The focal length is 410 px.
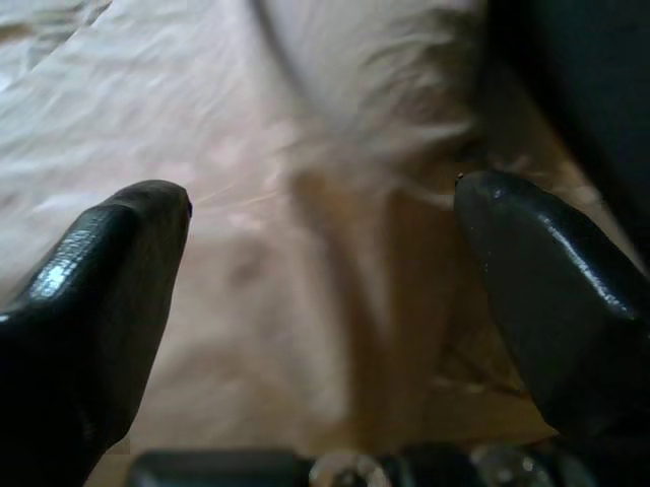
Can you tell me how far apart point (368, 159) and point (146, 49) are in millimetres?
226

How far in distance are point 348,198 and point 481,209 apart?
0.08m

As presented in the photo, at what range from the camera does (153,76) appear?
281mm

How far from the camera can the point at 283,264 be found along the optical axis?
14.8 cm

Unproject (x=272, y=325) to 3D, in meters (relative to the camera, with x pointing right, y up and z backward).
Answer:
(-0.018, -0.029, -0.139)

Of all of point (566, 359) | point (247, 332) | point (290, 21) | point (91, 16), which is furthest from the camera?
point (91, 16)

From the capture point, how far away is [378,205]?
0.556 ft

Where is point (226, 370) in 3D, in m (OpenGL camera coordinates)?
(-0.032, -0.043, -0.134)

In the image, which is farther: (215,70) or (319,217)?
(215,70)

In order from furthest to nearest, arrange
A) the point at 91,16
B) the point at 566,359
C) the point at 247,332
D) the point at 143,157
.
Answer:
the point at 91,16
the point at 143,157
the point at 247,332
the point at 566,359

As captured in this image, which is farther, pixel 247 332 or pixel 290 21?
pixel 290 21

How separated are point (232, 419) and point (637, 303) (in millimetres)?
111

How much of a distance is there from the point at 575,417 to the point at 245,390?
0.10m

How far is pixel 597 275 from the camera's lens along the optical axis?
0.198ft

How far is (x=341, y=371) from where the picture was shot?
0.447 ft

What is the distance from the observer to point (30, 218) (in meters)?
0.21

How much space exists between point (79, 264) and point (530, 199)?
2.98 inches

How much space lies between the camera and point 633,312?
0.182 ft

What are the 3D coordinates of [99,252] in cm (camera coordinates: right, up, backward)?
(-3.5, -0.2, -6.3)

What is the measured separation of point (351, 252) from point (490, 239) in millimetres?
83

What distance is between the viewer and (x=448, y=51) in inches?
10.47

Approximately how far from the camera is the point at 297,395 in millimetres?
132
